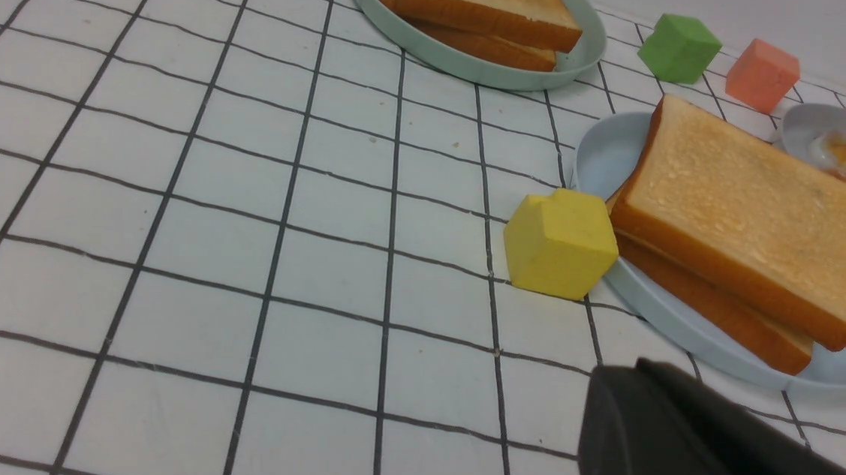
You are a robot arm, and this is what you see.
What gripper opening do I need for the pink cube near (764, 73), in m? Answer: Roughly 0.043 m.
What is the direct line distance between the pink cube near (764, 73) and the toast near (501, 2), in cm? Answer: 23.6 cm or so.
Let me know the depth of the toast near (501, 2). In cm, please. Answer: 41.3 cm or so.
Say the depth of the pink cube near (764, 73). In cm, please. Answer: Estimated at 50.8 cm.
